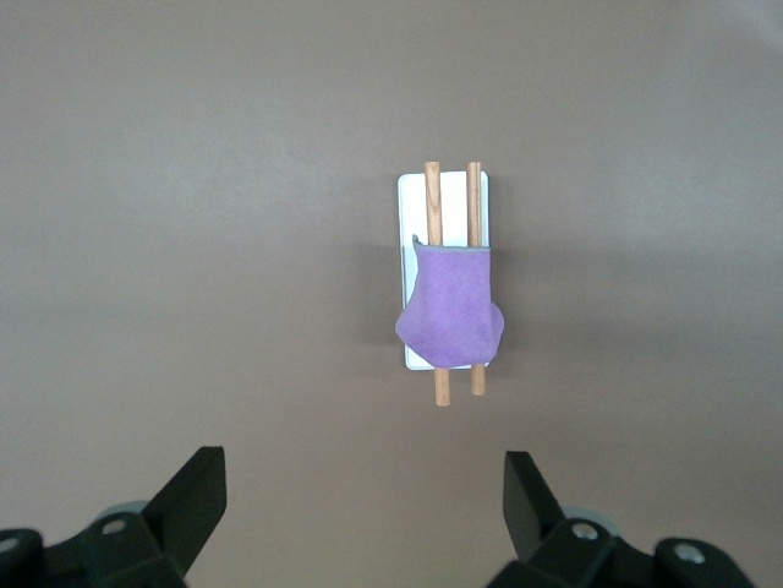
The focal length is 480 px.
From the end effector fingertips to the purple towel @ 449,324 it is 12 in.
